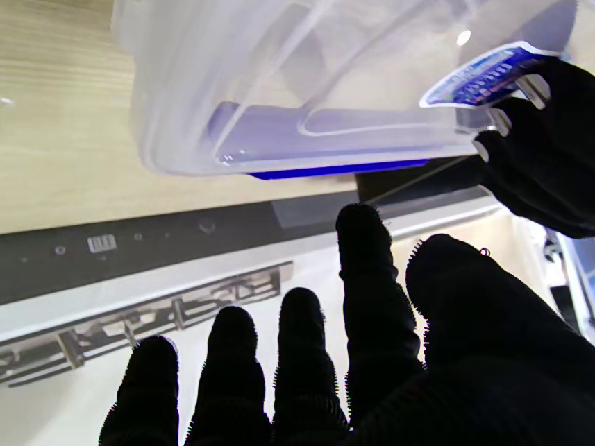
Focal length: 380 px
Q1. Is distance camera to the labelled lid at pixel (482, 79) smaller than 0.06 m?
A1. no

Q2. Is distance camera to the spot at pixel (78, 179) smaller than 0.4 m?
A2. yes

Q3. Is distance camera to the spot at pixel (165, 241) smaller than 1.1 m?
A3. yes

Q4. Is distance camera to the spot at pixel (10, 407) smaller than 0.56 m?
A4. yes

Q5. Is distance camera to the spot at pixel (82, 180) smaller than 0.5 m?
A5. yes

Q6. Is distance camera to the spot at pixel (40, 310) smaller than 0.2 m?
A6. no

